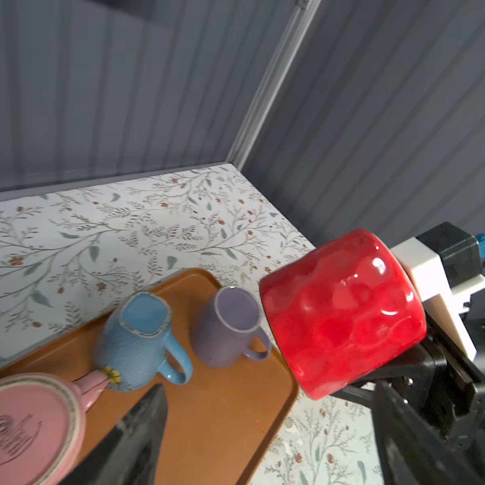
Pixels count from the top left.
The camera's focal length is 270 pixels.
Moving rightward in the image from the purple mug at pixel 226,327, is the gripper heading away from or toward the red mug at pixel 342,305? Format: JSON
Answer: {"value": "toward"}
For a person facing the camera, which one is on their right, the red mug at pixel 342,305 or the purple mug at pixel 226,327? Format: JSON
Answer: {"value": "the purple mug"}
